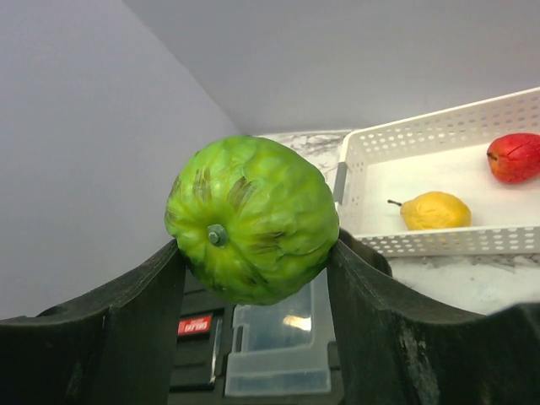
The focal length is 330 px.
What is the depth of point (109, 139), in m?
0.69
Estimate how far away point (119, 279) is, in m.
0.10
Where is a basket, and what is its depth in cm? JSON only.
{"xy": [398, 160], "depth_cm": 58.8}
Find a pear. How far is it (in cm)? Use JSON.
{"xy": [435, 210], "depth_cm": 43.2}
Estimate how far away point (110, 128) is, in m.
0.69
